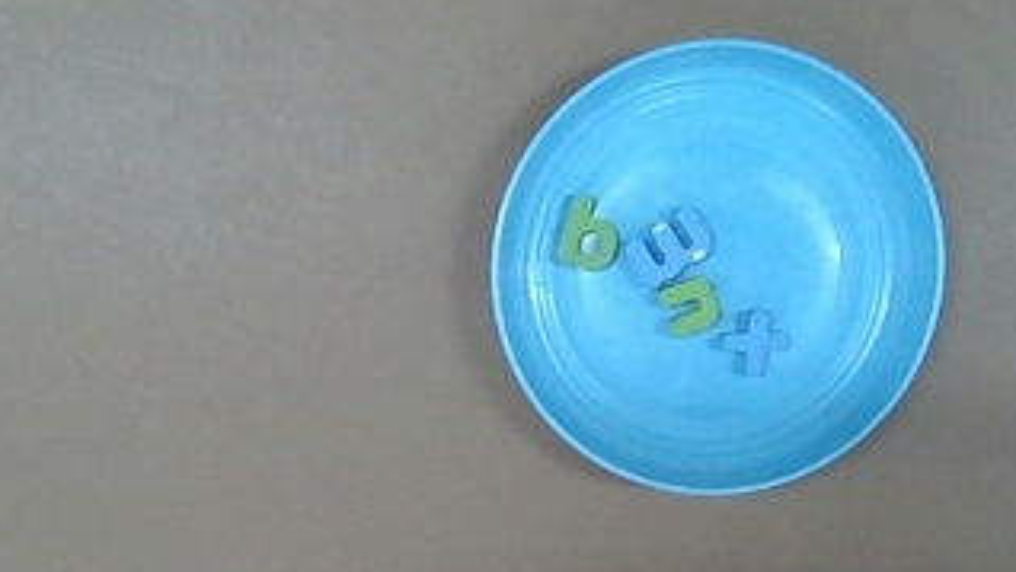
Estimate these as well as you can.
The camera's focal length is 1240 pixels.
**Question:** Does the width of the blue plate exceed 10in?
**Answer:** no

